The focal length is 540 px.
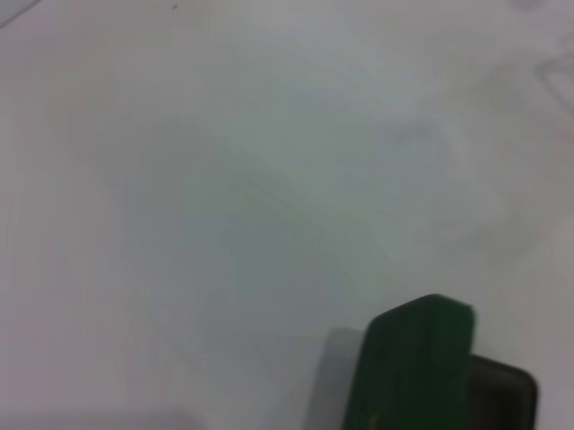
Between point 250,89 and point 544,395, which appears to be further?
point 250,89

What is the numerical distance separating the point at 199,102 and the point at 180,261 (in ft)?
0.311

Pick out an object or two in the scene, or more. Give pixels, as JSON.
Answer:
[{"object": "green lid", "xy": [413, 367]}]

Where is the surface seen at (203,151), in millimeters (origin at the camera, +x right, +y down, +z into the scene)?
(-41, -35, 290)

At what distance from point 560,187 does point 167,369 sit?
8.45 inches

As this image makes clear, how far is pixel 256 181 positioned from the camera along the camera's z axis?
282 millimetres

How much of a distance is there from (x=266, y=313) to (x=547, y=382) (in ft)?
0.413

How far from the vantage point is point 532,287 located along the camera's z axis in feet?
0.850

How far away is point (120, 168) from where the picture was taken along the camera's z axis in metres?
0.284

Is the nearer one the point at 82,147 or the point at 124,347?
the point at 124,347

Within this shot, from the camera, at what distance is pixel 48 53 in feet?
1.042

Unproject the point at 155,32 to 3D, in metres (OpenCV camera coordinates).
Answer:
(-0.074, -0.110, 0.326)

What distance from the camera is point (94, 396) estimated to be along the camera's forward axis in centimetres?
23.4

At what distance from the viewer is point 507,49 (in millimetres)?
325

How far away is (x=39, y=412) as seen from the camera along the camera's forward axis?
23.1cm

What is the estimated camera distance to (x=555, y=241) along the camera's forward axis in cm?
27.0

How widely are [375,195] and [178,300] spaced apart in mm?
111
